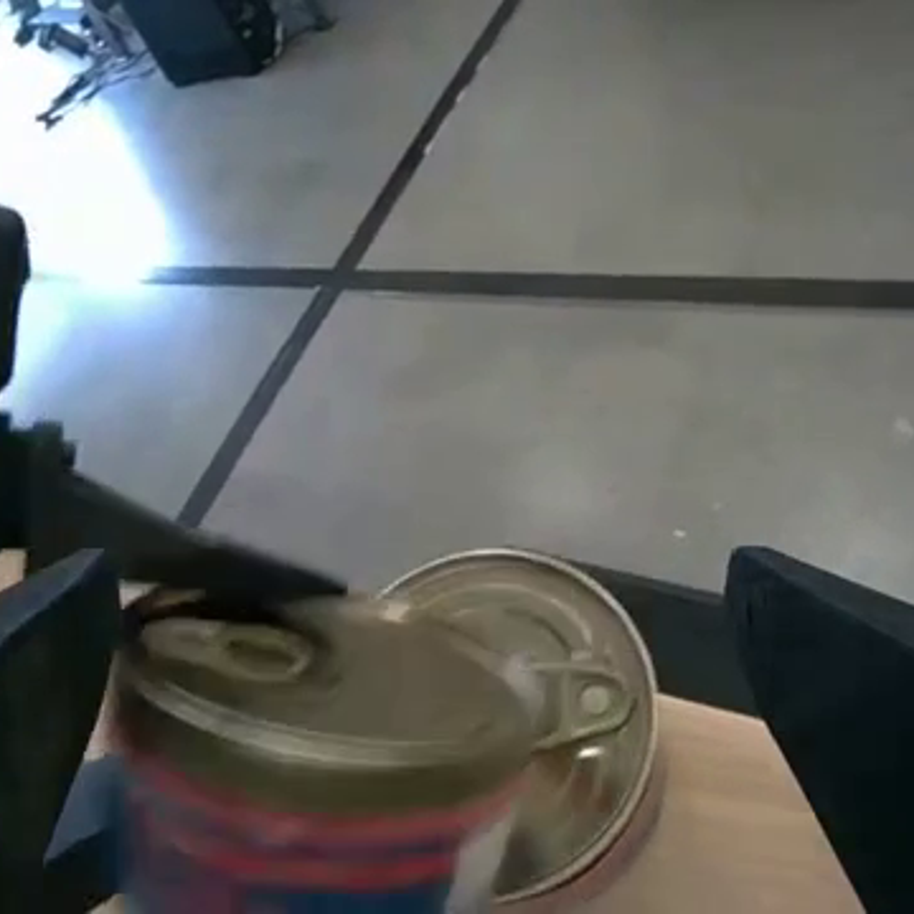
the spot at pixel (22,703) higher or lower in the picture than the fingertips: lower
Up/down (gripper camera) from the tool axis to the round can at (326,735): down
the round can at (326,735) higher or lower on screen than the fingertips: lower
